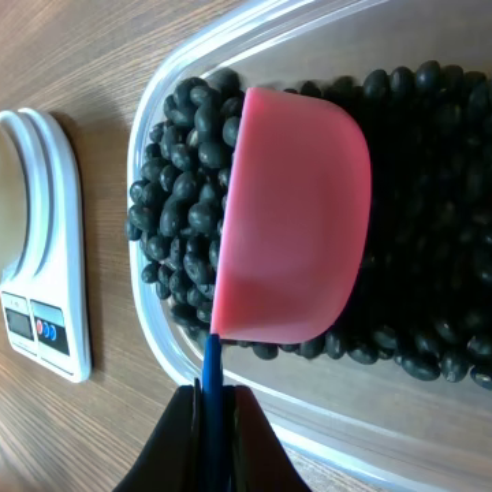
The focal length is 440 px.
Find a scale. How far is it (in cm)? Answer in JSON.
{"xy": [43, 294], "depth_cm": 35.7}
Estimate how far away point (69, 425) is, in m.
0.396
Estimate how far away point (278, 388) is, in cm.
21.6
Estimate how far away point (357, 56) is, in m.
0.173
